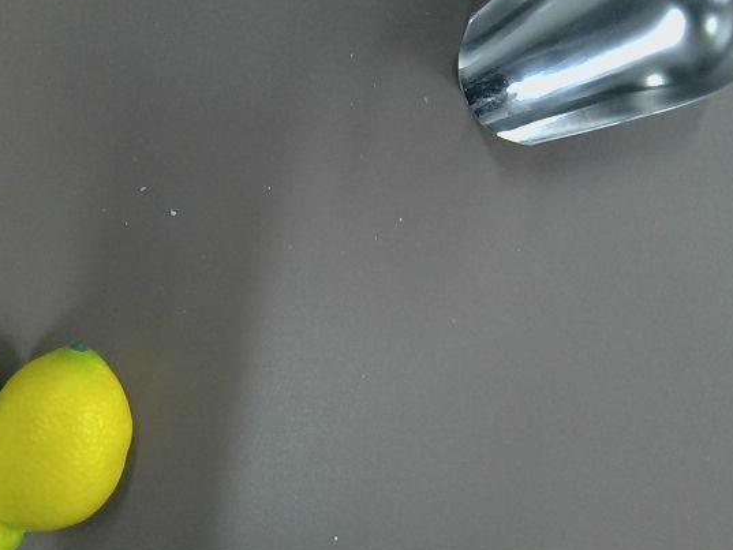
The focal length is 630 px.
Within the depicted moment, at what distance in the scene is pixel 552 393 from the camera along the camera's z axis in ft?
1.121

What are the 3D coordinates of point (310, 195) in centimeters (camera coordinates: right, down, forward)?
(-2.9, -4.1, 32.5)

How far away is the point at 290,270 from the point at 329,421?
0.276 ft

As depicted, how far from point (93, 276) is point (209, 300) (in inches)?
2.41

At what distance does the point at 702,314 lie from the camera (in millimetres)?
336

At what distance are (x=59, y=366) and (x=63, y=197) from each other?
88 millimetres

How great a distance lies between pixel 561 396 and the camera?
1.122 ft

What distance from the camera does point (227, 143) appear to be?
32.1 centimetres

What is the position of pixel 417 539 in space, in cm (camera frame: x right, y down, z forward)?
(2.8, 14.7, 35.3)

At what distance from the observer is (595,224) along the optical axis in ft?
1.079

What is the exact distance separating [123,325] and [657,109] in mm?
290

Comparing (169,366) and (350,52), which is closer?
(350,52)

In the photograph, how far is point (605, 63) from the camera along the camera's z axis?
29.9cm

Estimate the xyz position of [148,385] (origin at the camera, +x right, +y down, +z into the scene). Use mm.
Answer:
(-116, 59, 339)

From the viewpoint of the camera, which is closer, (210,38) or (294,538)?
(210,38)

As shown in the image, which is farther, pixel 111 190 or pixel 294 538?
pixel 294 538

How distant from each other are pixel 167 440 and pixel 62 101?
0.604ft

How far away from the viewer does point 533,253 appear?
1.085 feet

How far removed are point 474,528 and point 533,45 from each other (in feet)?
0.844

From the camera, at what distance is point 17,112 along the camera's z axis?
0.318 metres

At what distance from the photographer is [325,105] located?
0.319m
